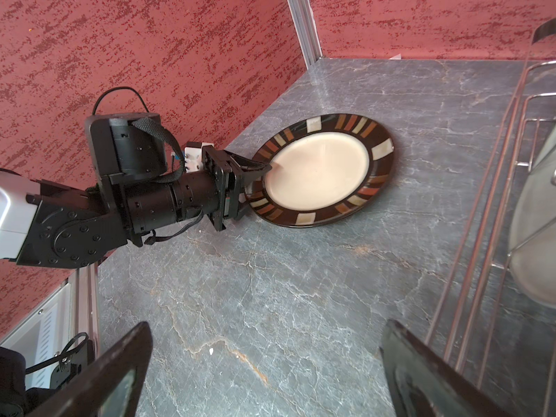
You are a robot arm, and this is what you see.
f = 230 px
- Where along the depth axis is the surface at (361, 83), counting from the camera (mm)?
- 470 millimeters
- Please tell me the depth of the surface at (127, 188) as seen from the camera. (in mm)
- 240 millimeters
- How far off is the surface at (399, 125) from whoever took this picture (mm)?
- 367 millimeters
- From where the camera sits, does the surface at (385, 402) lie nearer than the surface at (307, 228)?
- Yes
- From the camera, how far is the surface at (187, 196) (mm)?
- 274 millimeters
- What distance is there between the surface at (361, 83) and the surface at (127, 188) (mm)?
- 451 millimeters
